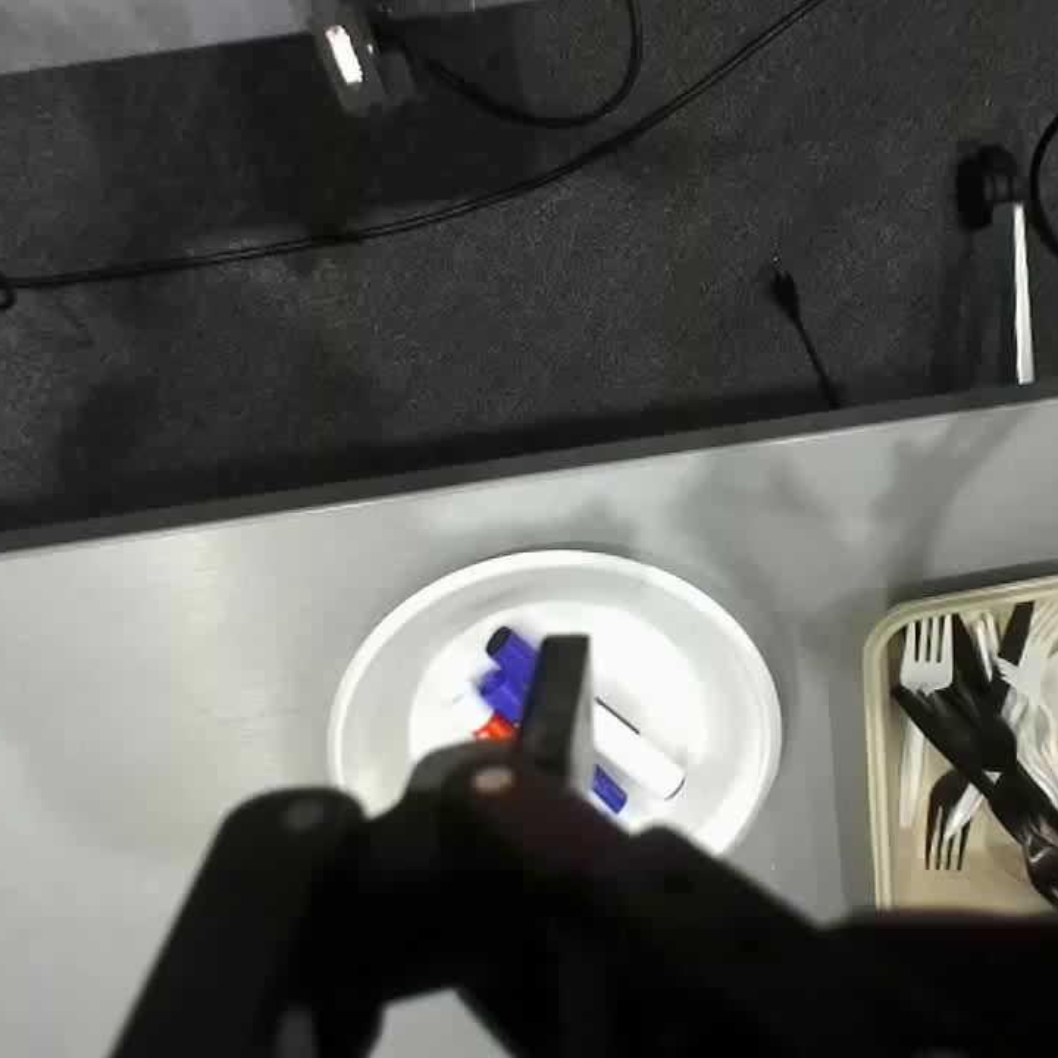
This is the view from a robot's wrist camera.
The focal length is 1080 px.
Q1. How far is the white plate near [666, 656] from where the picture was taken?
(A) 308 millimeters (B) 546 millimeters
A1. B

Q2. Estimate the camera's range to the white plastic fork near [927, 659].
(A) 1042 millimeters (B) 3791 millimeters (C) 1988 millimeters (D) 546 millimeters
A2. D

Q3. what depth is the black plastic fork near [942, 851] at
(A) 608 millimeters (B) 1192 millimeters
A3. A

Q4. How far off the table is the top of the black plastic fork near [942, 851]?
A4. 19 millimeters

